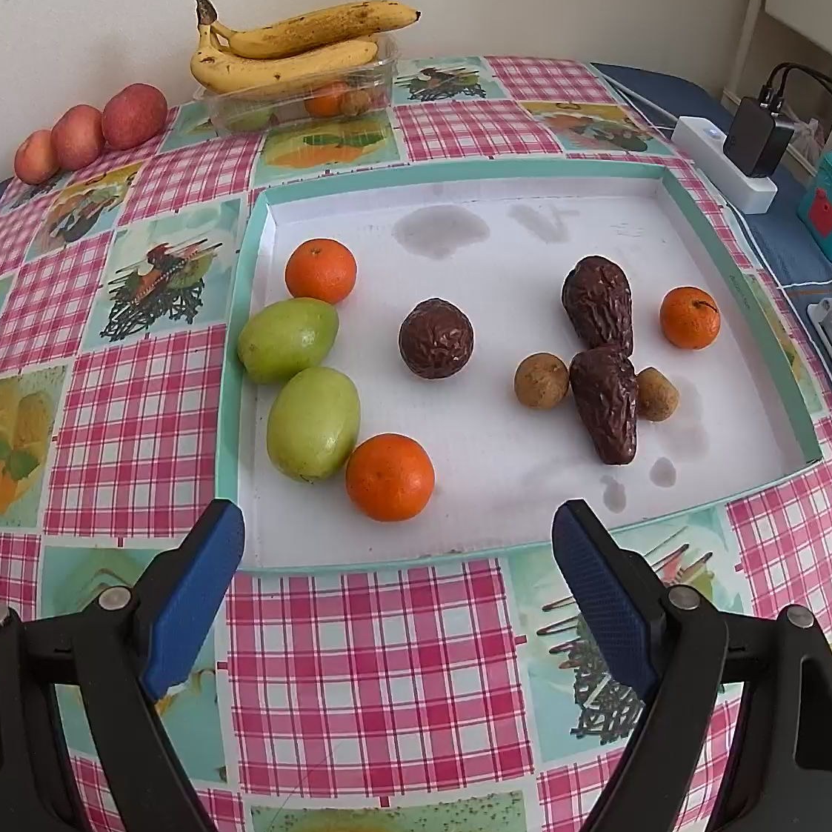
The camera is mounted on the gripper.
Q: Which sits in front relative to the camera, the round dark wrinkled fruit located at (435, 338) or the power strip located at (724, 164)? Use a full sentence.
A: Between the round dark wrinkled fruit located at (435, 338) and the power strip located at (724, 164), the one more in the foreground is the round dark wrinkled fruit.
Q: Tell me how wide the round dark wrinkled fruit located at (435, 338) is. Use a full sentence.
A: The real-world width of the round dark wrinkled fruit located at (435, 338) is close to 3.5cm.
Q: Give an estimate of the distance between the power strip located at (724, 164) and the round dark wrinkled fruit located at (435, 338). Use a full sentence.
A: The direct distance between the power strip located at (724, 164) and the round dark wrinkled fruit located at (435, 338) works out to 32.9cm.
